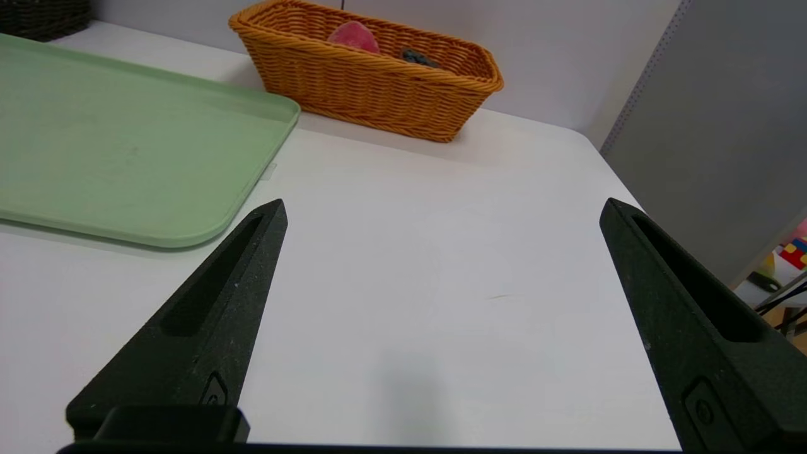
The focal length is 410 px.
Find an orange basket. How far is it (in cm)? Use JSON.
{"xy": [348, 84], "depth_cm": 43.3}
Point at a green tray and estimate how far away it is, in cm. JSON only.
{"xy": [139, 144], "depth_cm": 33.9}
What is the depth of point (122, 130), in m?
0.351
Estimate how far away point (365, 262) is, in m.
0.291
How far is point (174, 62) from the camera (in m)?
0.502
